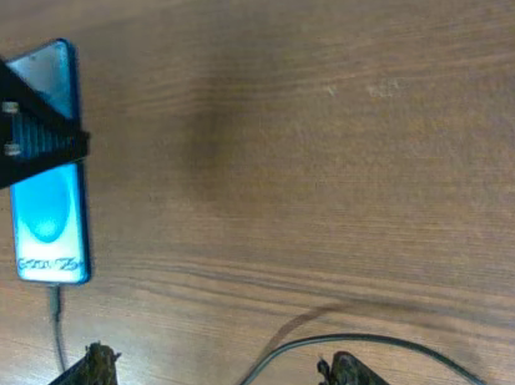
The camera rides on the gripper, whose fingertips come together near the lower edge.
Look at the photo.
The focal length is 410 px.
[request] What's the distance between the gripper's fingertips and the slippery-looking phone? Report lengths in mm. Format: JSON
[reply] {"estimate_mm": 217}
